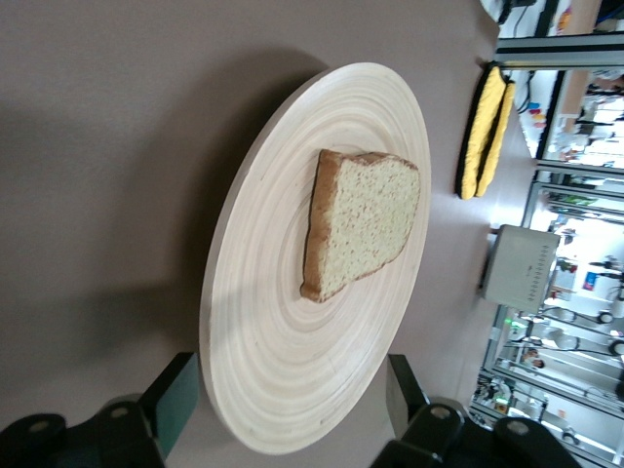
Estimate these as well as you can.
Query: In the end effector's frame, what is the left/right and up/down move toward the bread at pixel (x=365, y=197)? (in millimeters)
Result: right by 51 mm; up by 82 mm
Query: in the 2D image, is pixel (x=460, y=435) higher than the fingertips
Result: no
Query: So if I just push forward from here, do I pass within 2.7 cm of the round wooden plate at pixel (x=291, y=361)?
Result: no
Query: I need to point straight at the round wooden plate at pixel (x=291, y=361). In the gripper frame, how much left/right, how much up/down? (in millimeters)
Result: left by 9 mm; down by 50 mm
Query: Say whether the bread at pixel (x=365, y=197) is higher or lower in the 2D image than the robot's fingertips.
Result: higher
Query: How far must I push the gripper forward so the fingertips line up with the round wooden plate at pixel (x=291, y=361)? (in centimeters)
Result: 13.9 cm
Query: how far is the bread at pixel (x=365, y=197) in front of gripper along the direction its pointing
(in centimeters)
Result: 15.3 cm
